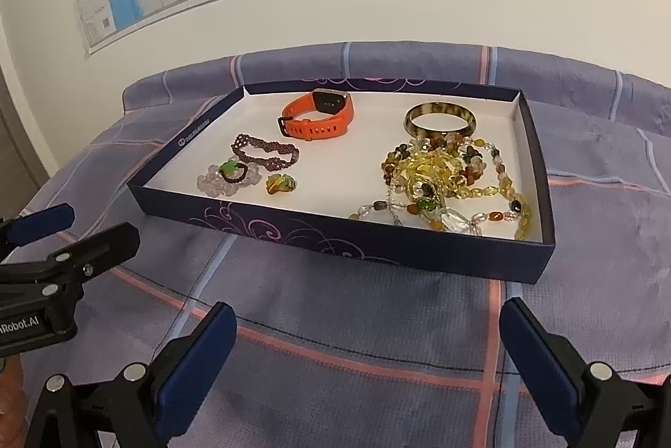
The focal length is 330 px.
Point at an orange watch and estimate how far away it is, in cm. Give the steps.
Pixel: (330, 102)
Endpoints: (278, 118), (353, 110)
Span in pixels = sqrt((353 - 278)**2 + (118 - 110)**2) = 75 px
True span ~ 6.6 cm
Distance from the camera = focal length * true span / span in pixels = 330 * 6.6 / 75 = 29.0 cm
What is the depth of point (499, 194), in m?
0.20
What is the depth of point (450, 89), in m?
0.27
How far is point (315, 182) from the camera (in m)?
0.23
